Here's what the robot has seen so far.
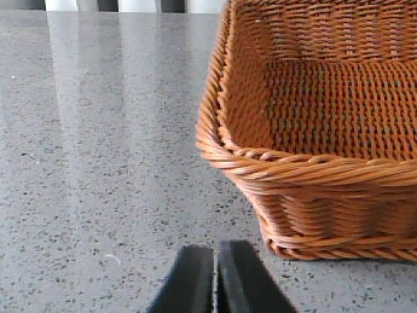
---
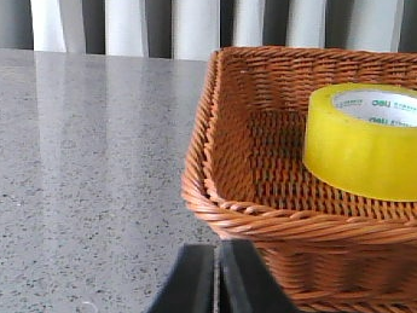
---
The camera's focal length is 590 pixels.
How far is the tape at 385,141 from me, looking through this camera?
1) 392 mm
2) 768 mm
1
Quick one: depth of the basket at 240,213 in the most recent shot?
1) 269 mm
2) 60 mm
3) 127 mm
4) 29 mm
1
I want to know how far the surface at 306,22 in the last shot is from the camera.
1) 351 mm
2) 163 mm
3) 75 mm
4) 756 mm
4
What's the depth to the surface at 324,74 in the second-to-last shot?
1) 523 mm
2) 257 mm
1
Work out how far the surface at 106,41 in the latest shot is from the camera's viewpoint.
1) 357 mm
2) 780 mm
2
